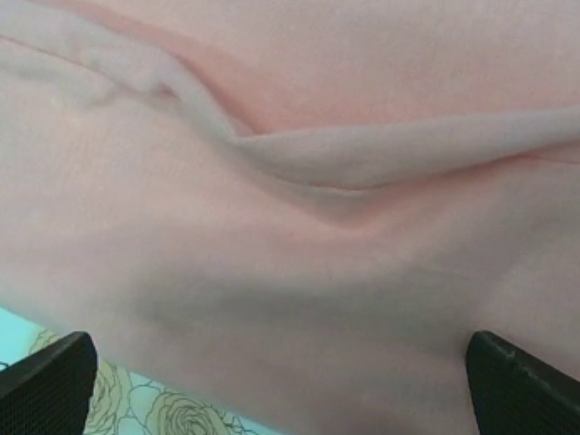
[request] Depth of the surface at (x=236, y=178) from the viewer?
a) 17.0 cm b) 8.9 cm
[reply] a)
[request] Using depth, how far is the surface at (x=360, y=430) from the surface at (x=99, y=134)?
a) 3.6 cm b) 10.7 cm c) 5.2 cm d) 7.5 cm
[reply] b)
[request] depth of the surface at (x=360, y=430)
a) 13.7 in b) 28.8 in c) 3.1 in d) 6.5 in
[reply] d)
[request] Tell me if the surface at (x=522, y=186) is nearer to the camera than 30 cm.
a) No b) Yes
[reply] b)
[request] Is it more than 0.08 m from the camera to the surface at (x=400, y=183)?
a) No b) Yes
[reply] b)
